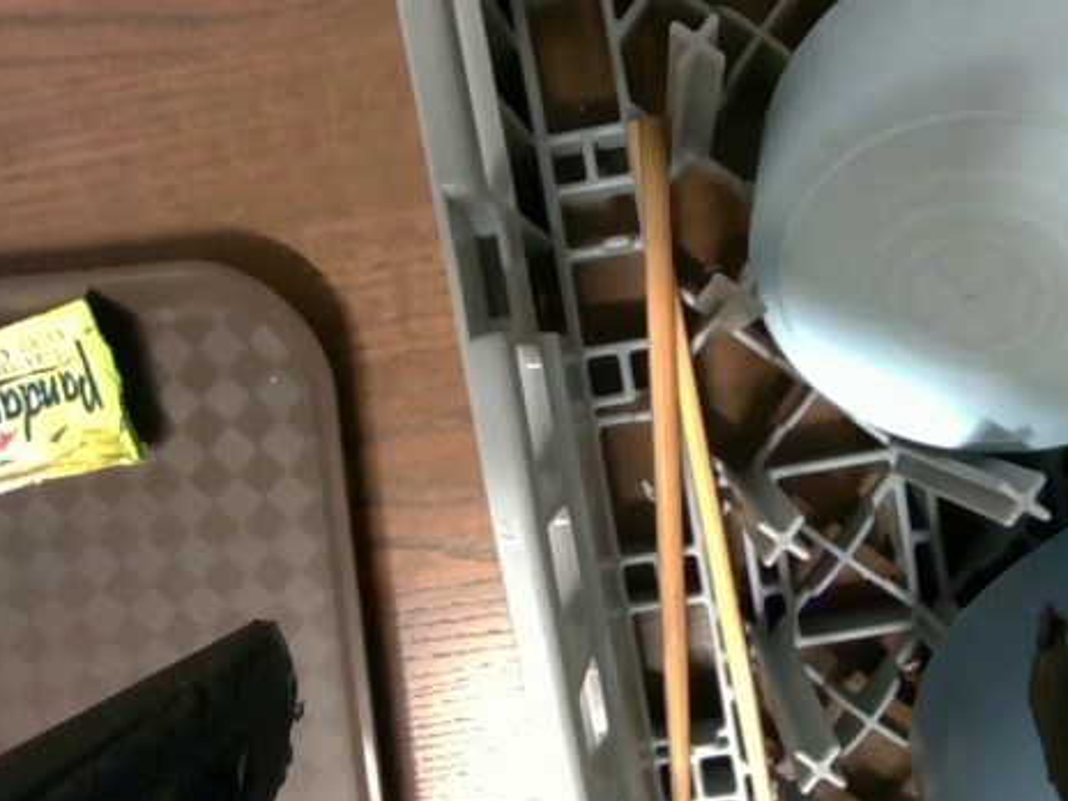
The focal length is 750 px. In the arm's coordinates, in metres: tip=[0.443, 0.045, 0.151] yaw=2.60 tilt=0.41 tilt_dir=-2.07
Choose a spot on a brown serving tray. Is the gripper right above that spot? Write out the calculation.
Brown serving tray: pixel (88, 574)
Spot straight below the gripper: (656, 518)
Gap right in the picture ≈ -0.198 m
Gap up in the picture ≈ -0.027 m
Picture right, in the arm's axes = (cos(yaw), sin(yaw)) = (cos(2.60), sin(2.60)) = (-0.857, 0.516)
Picture up, in the arm's axes = (-sin(yaw), cos(yaw)) = (-0.516, -0.857)
Move = gap right × picture right + gap up × picture up = -0.198 × (-0.857, 0.516) + (-0.027) × (-0.516, -0.857) = (0.184, -0.079) m
Target = tip + move = (0.443, 0.045) + (0.184, -0.079) = (0.627, -0.034) m
Length of the move = √(0.184² + (-0.079)²) = 0.200 m
Lined up (within 0.02 m)? 0.200 ≥ 0.02, so no
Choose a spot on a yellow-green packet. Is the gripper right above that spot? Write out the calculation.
Yellow-green packet: pixel (21, 415)
Spot straight below the gripper: (656, 518)
Gap right in the picture ≈ -0.212 m
Gap up in the picture ≈ 0.029 m
Picture right, in the arm's axes = (cos(yaw), sin(yaw)) = (cos(2.60), sin(2.60)) = (-0.857, 0.516)
Picture up, in the arm's axes = (-sin(yaw), cos(yaw)) = (-0.516, -0.857)
Move = gap right × picture right + gap up × picture up = -0.212 × (-0.857, 0.516) + 0.029 × (-0.516, -0.857) = (0.167, -0.134) m
Target = tip + move = (0.443, 0.045) + (0.167, -0.134) = (0.610, -0.089) m
Length of the move = √(0.167² + (-0.134)²) = 0.214 m
Lined up (within 0.02 m)? 0.214 ≥ 0.02, so no
